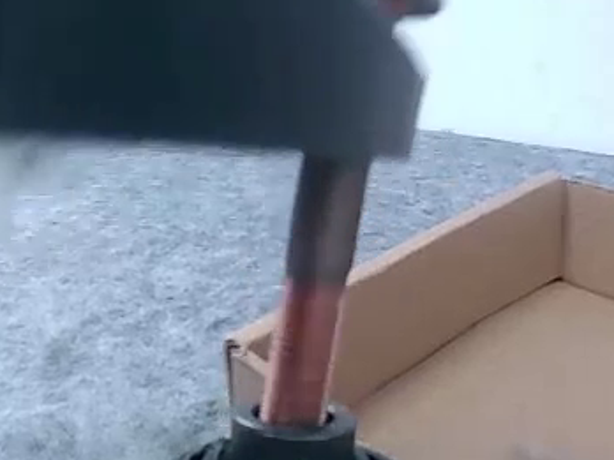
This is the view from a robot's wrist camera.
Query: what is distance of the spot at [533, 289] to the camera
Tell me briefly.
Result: The depth is 27.6 cm.
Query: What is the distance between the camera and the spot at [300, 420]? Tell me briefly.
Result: Approximately 11.0 cm.
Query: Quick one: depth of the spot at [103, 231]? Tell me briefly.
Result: The spot at [103, 231] sits about 35.2 cm away.
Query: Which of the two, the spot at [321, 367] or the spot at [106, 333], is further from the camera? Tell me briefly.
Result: The spot at [106, 333], I'd say.
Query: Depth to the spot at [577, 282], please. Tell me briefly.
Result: The spot at [577, 282] sits about 28.2 cm away.
